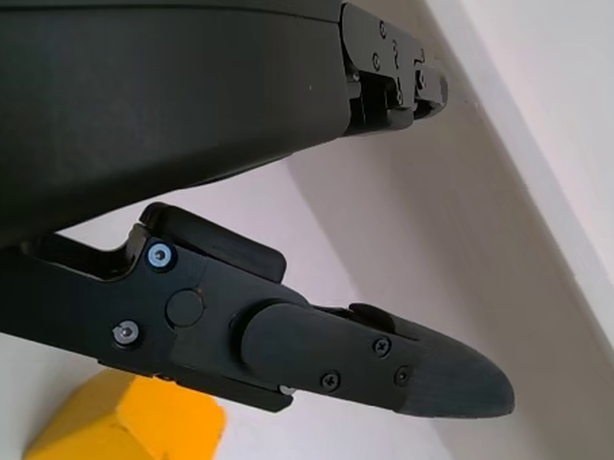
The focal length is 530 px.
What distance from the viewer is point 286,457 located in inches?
12.76

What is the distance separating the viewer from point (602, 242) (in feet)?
1.586

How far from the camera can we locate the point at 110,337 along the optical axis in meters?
0.079

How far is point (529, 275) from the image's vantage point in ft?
1.538

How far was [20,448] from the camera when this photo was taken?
0.587 ft

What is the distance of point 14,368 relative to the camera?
0.630ft

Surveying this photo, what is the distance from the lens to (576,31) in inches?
18.45

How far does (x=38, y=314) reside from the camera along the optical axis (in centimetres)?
7.4

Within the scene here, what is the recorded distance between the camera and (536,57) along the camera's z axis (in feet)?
1.539
